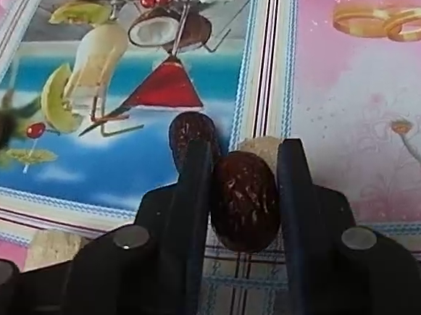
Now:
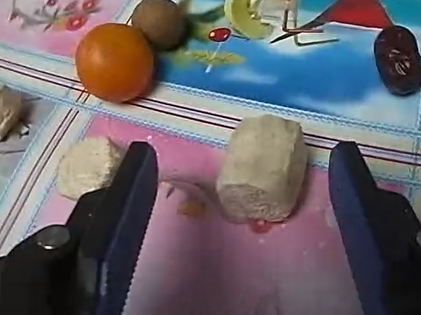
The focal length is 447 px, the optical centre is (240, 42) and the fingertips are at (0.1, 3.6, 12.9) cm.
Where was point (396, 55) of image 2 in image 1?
[184, 147]
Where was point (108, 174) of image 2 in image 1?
out of view
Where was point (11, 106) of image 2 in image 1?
out of view
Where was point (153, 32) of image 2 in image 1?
out of view
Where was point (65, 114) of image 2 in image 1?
out of view
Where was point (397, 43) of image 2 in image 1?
[185, 134]
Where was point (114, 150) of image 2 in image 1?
out of view
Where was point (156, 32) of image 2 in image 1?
out of view
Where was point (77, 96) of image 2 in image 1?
out of view
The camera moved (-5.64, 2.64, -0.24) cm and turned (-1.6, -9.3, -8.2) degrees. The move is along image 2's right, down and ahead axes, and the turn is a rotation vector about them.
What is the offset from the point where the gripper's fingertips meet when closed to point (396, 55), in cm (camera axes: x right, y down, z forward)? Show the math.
Same point in image 1: (184, 147)
Lens distortion: small
Without the rotation = (184, 147) rotated by (1.6, 9.3, 8.2) degrees = (243, 129)
Disparity in x = 243 − 396 = -153 px
Pixels from centre = 243 − 240 = 3 px
Depth = (focal length × move right − pixels from centre × move ahead) ÷ disparity = (447 × (-5.64) − 3 × (-0.24)) ÷ (-153) = (-2521.08 − (-0.72)) ÷ (-153) = -2520.36 ÷ (-153) = 16.5 cm
Right of the camera ≈ 6.0 cm
Down from the camera ≈ 0.5 cm
Offset = (right, down, depth) − fingertips = (6.0, 0.5, 16.5) − (0.1, 3.6, 12.9) = (5.9, -3.1, 3.6) cm
If I closed now, would that point be between the fingertips? no
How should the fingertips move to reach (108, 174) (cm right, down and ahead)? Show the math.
Same point in image 1: out of view, so can't triangulate
Depth by eye ≈ 13.7 cm
Right of the camera ≈ -4.3 cm
Down from the camera ≈ 4.3 cm
Offset = (right, down, depth) − fingertips = (-4.3, 4.3, 13.7) − (0.1, 3.6, 12.9) = (-4.4, 0.7, 0.8) cm
If I closed now, would that point be between the fingertips? maybe
